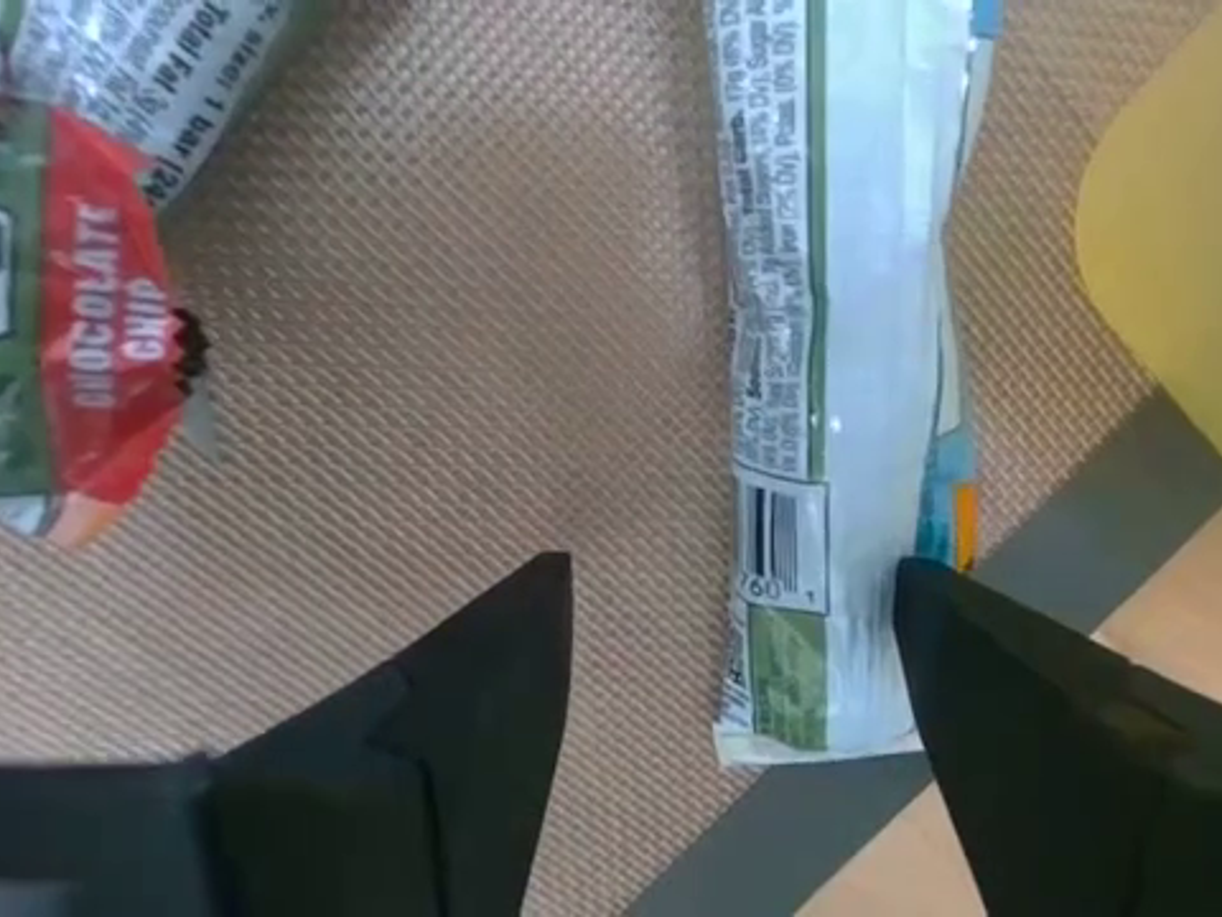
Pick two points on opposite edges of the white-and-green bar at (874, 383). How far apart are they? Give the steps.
Actual span: about 2.8 cm
Opposite edges: (734, 383), (961, 383)
Span in pixels = 961 - 734 = 227 px
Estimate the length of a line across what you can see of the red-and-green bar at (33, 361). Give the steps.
Actual span: about 3.9 cm
Opposite edges: (33, 100), (33, 533)
Span in pixels = 533 - 100 = 433 px
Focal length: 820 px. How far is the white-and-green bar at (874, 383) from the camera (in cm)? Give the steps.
Depth = focal length * actual span / span in pixels = 820 * 2.8 / 227 = 10.1 cm
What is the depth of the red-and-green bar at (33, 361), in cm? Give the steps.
Depth = focal length * actual span / span in pixels = 820 * 3.9 / 433 = 7.4 cm
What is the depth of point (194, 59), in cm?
8.2
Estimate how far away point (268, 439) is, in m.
0.110
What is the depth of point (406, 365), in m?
0.110
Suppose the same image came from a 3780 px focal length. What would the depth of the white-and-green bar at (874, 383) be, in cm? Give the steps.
Depth = focal length * actual span / span in pixels = 3780 * 2.8 / 227 = 46.6 cm
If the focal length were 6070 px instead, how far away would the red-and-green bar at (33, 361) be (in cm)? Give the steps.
Depth = focal length * actual span / span in pixels = 6070 * 3.9 / 433 = 54.7 cm
